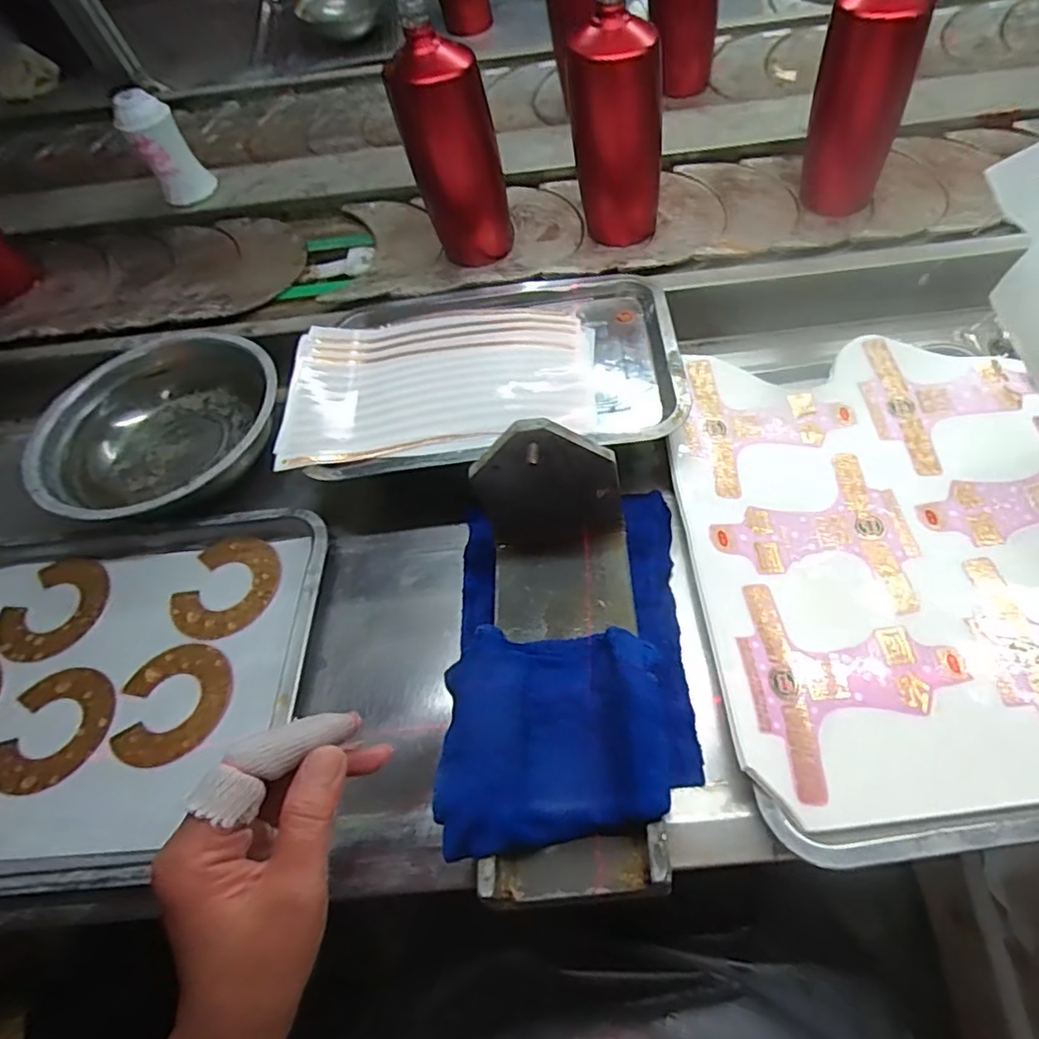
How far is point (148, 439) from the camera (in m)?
0.506
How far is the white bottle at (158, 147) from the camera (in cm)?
67.2
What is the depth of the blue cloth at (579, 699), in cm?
40.1
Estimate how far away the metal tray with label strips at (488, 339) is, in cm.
51.3
